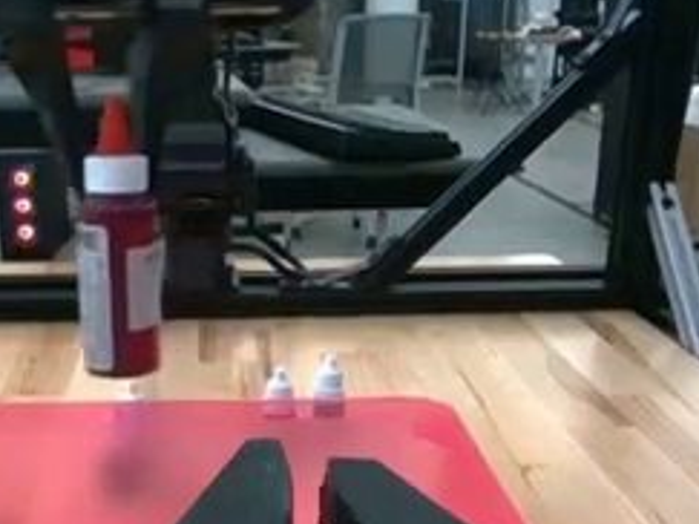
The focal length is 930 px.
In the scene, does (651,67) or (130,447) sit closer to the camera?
(130,447)

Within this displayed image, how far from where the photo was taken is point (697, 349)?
74.9 cm

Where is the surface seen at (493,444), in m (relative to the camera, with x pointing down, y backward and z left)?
(0.112, -0.578, -0.086)

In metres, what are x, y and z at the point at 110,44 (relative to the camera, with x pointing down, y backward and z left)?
(-0.091, -0.388, 0.101)

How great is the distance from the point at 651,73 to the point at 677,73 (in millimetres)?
21

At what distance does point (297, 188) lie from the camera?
1.170 metres

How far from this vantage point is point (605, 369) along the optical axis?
706mm

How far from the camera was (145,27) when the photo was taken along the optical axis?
0.386m

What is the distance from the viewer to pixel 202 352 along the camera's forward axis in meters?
0.711

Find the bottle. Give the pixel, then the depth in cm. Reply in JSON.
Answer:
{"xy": [116, 269], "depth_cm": 39.6}

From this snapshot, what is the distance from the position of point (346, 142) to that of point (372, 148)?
36 mm

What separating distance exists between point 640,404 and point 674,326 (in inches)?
6.85

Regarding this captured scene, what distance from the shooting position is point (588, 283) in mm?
868

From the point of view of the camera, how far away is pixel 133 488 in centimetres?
43.9

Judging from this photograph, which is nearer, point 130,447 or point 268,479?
point 268,479

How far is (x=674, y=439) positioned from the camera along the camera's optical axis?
1.969ft
